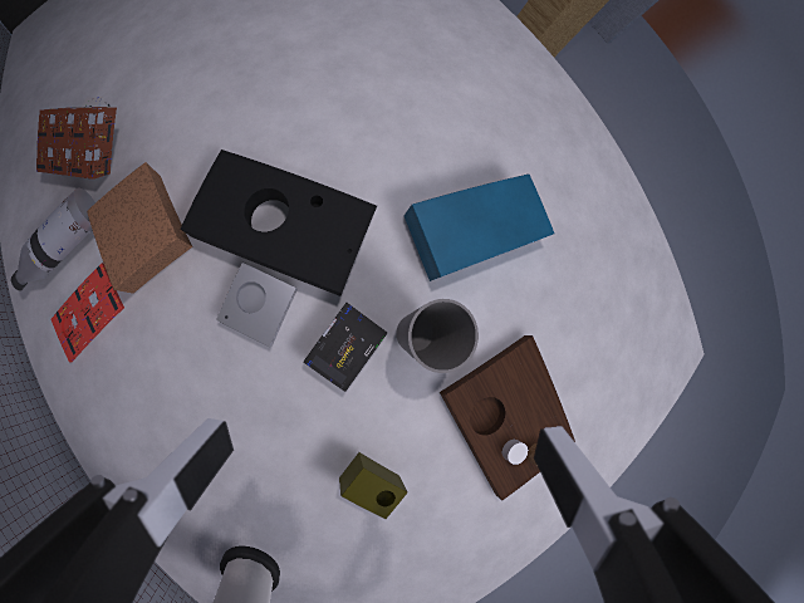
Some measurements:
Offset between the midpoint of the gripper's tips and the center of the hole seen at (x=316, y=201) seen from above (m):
0.187
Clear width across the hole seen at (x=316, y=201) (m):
0.015
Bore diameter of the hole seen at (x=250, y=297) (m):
0.038
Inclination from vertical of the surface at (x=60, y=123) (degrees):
56
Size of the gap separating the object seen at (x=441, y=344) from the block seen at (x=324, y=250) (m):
0.076
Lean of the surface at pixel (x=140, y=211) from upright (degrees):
90
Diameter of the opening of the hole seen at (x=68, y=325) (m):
0.034
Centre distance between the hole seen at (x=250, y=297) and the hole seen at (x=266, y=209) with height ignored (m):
0.102
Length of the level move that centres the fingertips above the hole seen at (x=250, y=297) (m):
0.132
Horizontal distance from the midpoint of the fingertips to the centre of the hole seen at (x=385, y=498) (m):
0.175
